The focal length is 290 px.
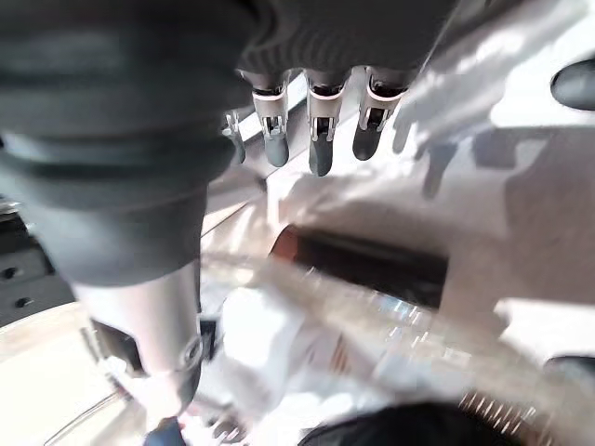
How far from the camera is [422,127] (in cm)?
43.6

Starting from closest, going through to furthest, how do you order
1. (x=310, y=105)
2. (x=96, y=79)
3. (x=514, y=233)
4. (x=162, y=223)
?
(x=96, y=79) < (x=162, y=223) < (x=310, y=105) < (x=514, y=233)

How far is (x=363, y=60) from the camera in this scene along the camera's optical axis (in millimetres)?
75

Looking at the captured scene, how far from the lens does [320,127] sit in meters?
0.167

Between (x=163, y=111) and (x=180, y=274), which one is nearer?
(x=163, y=111)

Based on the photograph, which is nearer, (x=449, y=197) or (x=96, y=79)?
(x=96, y=79)

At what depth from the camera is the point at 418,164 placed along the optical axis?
45.1 cm

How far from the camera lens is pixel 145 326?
70mm

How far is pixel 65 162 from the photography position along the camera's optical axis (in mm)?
47

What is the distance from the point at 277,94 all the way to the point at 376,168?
14.86 inches

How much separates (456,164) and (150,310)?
46.9 cm

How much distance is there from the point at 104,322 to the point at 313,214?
53.1cm

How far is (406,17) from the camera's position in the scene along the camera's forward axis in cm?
6.0

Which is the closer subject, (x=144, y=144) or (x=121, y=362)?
(x=144, y=144)

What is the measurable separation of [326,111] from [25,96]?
0.140 m

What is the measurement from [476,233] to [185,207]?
0.479m

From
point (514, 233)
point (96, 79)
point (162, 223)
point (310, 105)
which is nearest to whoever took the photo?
point (96, 79)

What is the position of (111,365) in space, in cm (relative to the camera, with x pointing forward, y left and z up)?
(7.3, 4.3, -3.2)

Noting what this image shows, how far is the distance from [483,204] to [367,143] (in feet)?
1.131

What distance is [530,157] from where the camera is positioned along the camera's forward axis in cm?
37.7

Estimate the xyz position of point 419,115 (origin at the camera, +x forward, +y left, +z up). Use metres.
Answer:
(0.434, -0.201, 0.179)

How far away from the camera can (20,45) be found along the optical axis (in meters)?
0.035

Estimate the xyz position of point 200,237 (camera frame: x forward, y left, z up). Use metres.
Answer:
(0.071, 0.020, 0.000)
